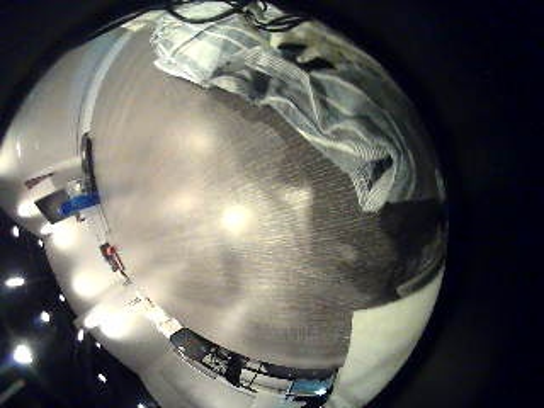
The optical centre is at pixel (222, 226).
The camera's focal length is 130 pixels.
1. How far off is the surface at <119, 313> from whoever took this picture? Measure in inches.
Approx. 115.2 in.
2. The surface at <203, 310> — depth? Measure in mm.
Approx. 192 mm.
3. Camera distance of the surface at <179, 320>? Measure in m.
Approx. 0.340 m.
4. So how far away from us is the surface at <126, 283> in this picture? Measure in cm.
Approx. 372.1 cm.
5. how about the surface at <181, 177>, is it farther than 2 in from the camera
Yep.
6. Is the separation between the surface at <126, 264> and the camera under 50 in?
Yep.
